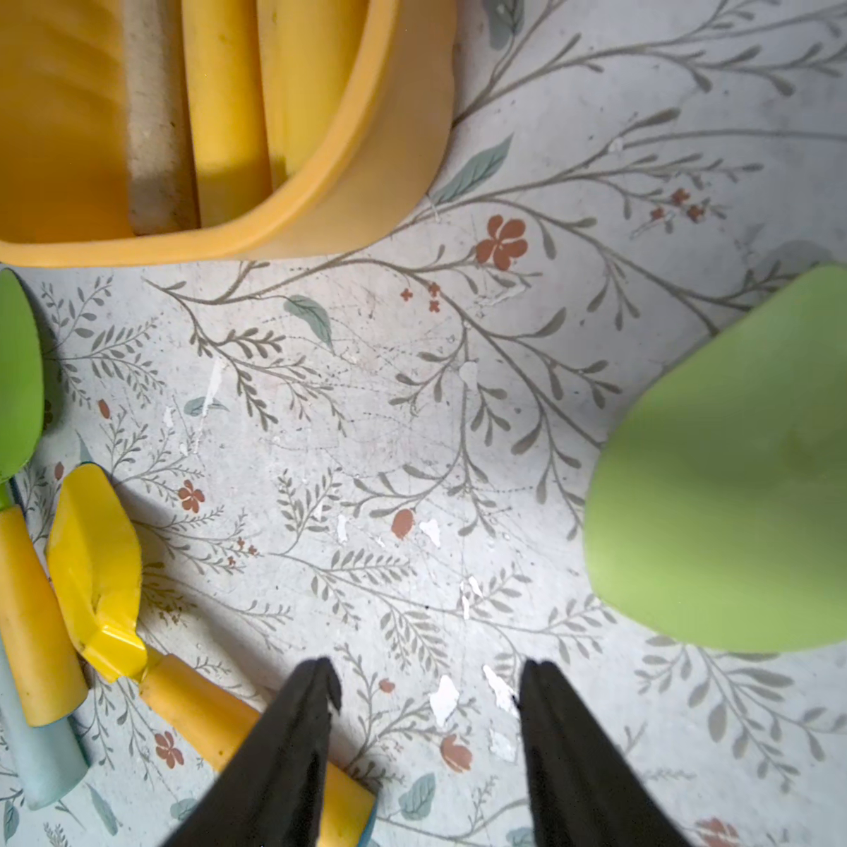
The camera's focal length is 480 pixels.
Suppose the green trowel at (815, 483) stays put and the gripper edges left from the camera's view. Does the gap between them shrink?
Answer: no
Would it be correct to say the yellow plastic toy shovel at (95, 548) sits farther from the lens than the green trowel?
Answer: yes
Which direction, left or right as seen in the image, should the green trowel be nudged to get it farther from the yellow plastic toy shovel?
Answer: right
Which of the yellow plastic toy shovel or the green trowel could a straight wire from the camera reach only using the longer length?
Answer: the yellow plastic toy shovel
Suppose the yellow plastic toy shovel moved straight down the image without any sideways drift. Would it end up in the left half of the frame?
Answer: yes
